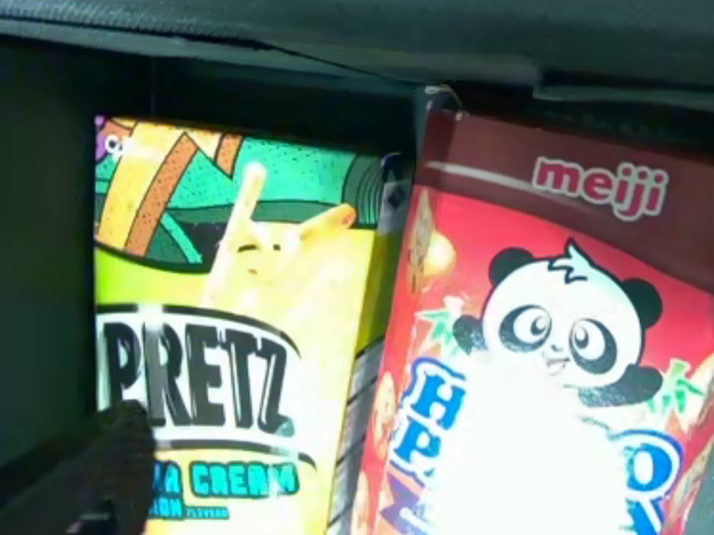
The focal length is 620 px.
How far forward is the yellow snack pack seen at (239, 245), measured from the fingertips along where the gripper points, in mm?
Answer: approx. 58 mm
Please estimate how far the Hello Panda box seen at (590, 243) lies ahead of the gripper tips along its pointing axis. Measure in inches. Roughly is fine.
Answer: approx. 1 in
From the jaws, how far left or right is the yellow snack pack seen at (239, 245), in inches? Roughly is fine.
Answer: 2 in left
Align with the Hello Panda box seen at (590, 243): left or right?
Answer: right
